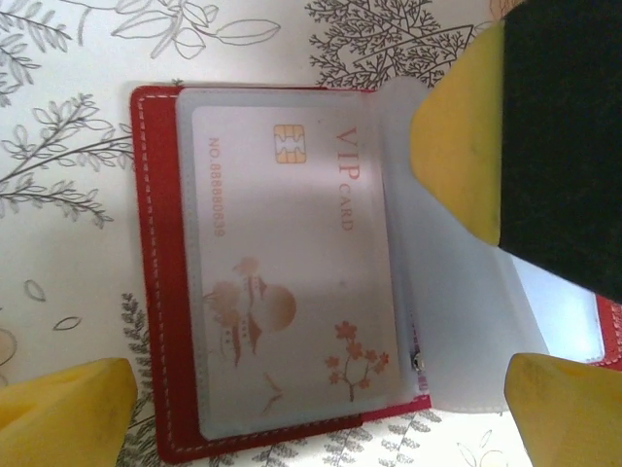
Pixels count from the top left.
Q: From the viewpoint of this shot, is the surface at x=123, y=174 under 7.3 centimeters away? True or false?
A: false
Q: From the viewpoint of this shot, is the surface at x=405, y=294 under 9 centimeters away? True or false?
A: false
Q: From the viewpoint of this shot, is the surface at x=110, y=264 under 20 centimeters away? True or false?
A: true
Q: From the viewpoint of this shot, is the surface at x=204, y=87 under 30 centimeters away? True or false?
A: true
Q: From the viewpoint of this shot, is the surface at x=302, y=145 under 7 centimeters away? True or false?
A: false
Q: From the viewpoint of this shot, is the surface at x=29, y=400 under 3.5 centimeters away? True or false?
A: false
